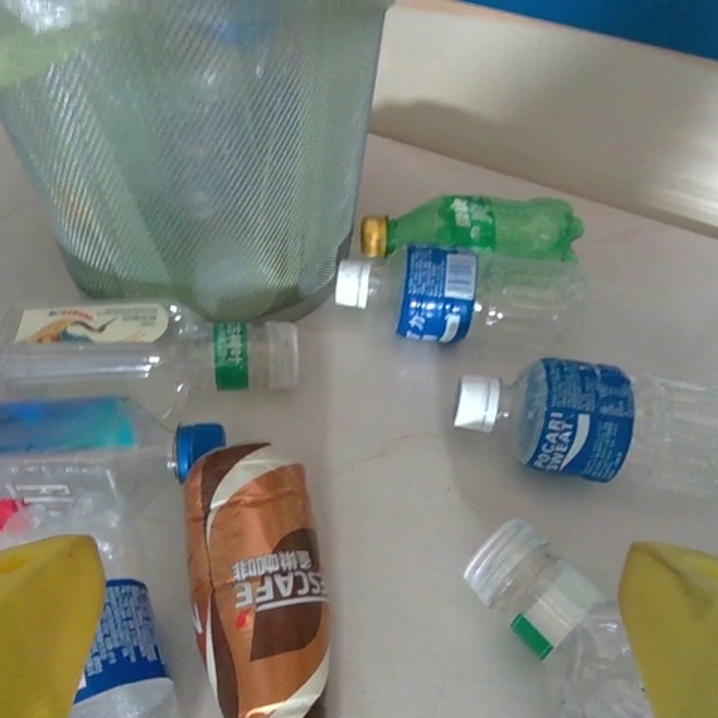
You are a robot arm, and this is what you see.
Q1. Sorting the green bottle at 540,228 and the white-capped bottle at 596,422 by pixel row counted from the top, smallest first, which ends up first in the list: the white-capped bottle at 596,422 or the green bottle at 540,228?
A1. The green bottle.

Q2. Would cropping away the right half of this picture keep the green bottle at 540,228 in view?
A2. No.

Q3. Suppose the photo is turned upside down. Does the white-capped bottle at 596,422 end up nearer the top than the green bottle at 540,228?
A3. Yes.

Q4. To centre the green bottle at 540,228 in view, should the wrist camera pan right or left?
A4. Right.

